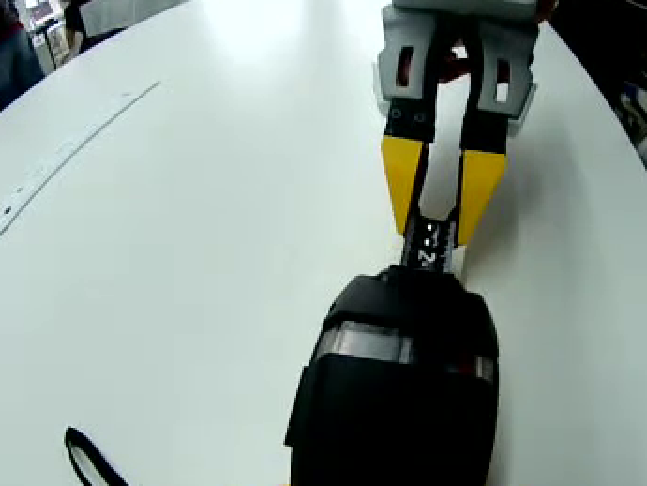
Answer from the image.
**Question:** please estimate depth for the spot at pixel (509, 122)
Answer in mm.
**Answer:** Looks like 176 mm.

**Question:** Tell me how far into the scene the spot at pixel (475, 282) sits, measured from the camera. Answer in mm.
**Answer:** About 199 mm.

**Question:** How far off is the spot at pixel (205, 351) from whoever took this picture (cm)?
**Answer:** It's roughly 18.5 cm from the lens.

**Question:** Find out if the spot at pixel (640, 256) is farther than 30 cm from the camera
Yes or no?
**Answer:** No

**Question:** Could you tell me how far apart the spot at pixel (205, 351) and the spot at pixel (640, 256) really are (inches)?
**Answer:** ~10.8 in

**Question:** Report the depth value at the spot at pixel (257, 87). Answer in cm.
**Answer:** That's 41.3 cm.

